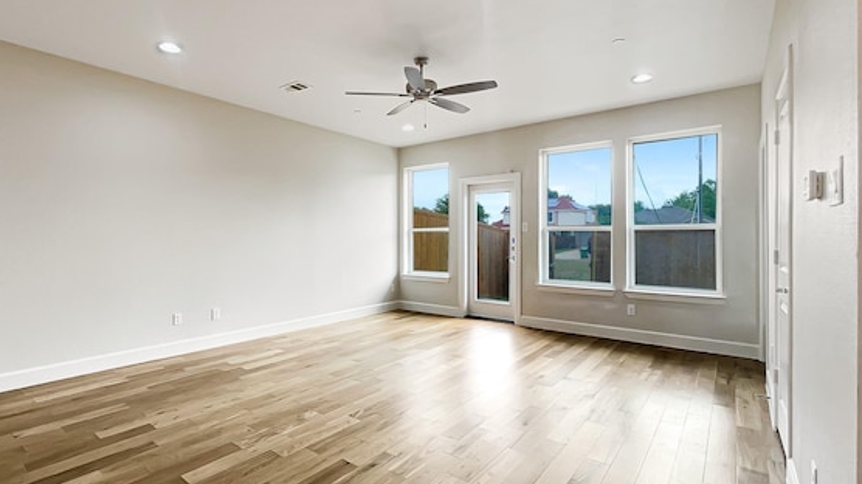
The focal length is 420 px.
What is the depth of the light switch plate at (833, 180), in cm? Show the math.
Opposite edges: (837, 157), (837, 205)
Real size ~ 14.0 cm
Apparent size = 205 - 157 = 48 px
Depth = focal length * real size / apparent size = 420 * 14.0 / 48 = 122.5 cm
